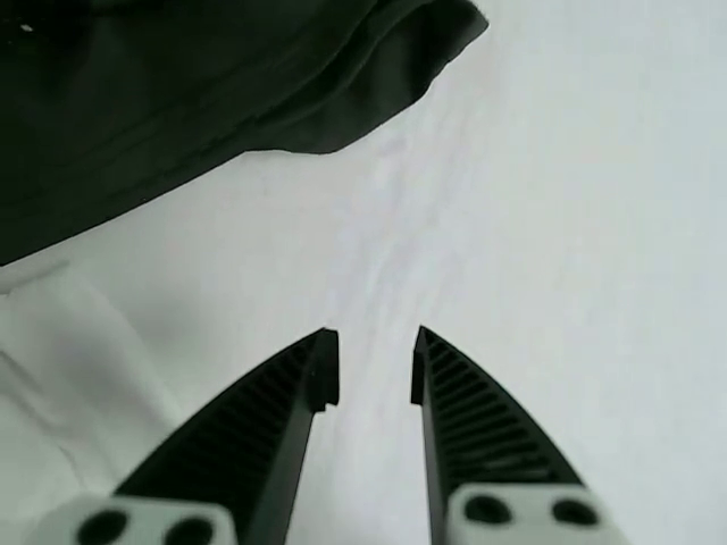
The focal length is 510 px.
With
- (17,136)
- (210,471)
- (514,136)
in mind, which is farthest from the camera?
(514,136)

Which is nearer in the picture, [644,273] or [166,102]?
[166,102]

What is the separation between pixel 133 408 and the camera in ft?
0.766

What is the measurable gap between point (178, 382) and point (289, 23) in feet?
0.521

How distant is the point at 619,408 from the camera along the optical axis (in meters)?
0.236

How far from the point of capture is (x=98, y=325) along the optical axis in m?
0.225

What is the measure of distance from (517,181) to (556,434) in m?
0.119

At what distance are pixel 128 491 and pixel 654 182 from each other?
0.215 m

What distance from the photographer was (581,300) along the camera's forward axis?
223mm

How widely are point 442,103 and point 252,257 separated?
0.101 meters

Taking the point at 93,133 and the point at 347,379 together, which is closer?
the point at 93,133

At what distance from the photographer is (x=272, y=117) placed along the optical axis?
18.9 cm

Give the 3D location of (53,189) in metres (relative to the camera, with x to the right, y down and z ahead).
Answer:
(-0.103, -0.028, 0.172)

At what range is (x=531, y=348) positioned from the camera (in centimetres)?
22.9

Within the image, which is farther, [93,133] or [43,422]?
[43,422]

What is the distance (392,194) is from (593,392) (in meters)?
0.129

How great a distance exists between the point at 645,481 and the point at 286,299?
0.628ft

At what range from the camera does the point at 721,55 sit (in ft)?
0.649

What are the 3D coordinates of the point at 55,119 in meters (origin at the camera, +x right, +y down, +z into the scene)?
(-0.100, -0.050, 0.166)

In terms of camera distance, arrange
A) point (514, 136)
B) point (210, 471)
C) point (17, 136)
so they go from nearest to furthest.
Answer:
point (210, 471) < point (17, 136) < point (514, 136)

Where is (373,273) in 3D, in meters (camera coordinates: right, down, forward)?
(0.004, 0.000, 0.221)

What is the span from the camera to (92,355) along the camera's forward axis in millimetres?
227

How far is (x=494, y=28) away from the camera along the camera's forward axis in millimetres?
197
